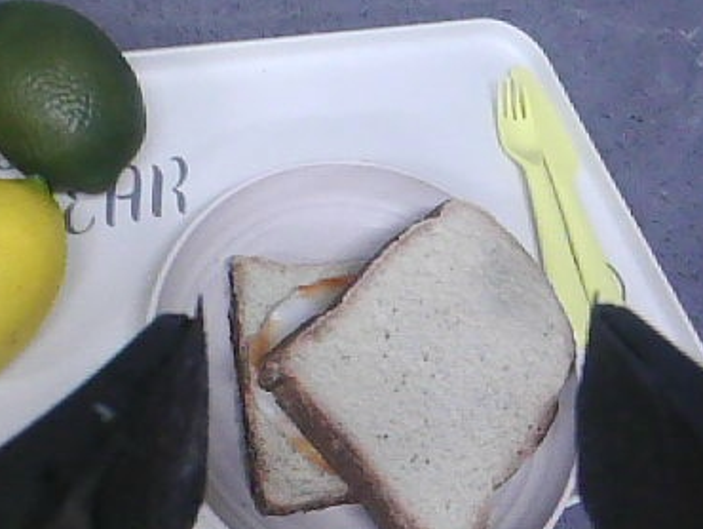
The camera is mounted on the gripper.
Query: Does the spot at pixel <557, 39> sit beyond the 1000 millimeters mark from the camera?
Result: nope
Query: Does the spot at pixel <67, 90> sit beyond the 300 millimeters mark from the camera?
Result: yep
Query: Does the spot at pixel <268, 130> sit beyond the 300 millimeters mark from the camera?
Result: yep
